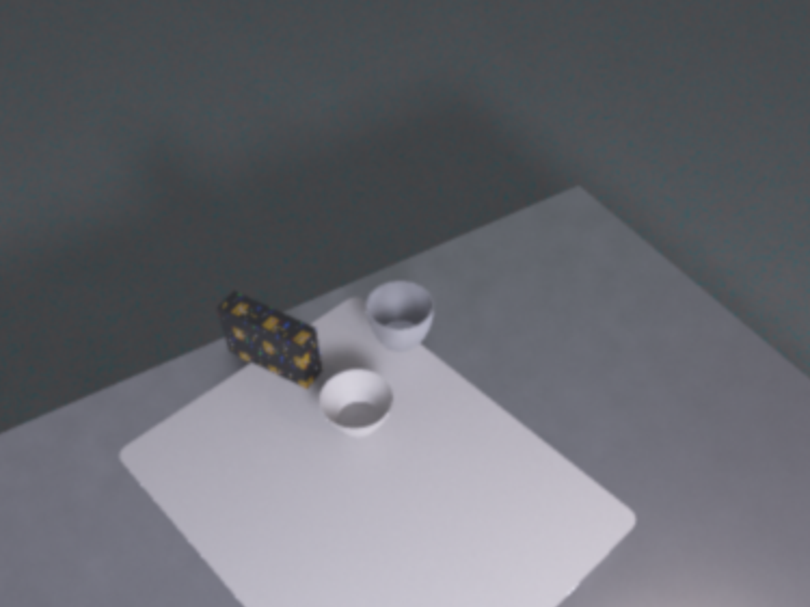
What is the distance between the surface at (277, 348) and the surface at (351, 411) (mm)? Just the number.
132
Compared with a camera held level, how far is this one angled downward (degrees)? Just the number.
46
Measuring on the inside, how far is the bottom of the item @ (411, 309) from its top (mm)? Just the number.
66
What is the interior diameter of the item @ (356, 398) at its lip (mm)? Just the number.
97
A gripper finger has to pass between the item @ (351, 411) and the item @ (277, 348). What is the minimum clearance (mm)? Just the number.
42
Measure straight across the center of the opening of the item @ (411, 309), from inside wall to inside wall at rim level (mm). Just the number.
92
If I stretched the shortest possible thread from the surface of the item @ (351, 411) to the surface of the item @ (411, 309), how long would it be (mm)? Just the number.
66
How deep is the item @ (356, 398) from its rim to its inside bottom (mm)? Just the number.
45
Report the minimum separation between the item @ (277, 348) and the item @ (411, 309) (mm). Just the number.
82
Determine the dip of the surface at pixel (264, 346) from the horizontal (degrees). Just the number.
90
